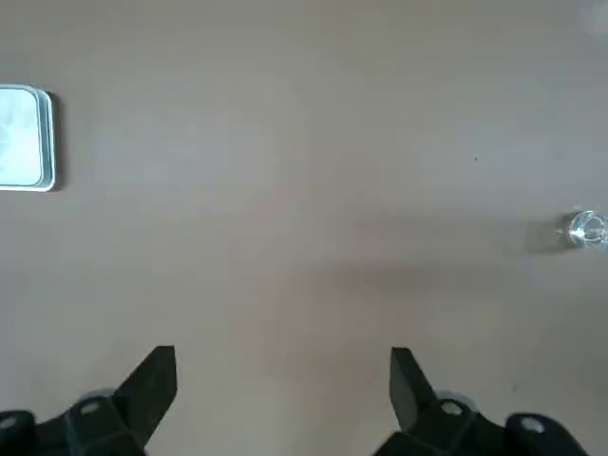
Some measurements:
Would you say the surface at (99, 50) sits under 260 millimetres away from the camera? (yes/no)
No.
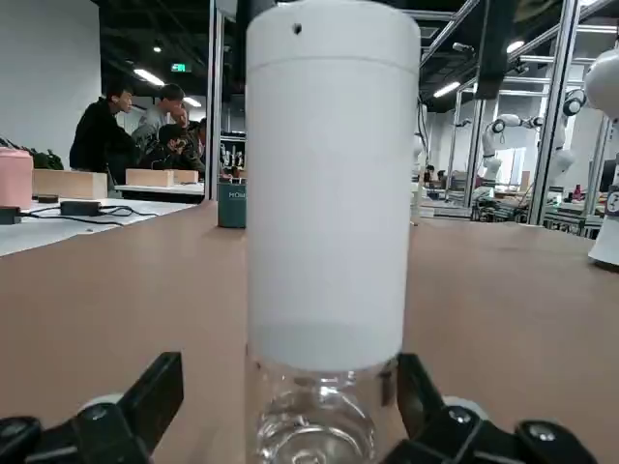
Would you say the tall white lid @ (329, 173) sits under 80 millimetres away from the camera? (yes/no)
No.
